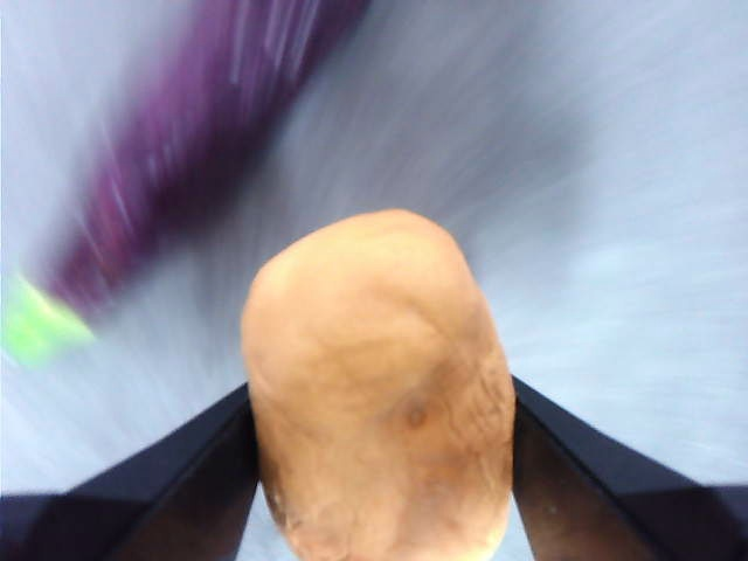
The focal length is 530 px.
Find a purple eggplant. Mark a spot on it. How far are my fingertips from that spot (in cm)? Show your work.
Where the fingertips would meet: at (382, 388), depth ≈ 13.3 cm
Purple eggplant: at (248, 53), depth ≈ 15.4 cm
Forward = object depth - fingertip depth = 15.4 - 13.3 = 2.1 cm
Right of the fingertips ≈ -3.9 cm
Down from the fingertips ≈ -9.3 cm
Straight-line distance = √(forward² + right² + down²) = √(2.1² + (-3.9)² + (-9.3)²) = 10.3 cm
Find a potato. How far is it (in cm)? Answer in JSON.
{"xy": [382, 392], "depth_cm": 10.6}
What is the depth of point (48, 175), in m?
0.180
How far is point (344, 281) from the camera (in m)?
0.105
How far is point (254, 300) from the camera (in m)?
0.114
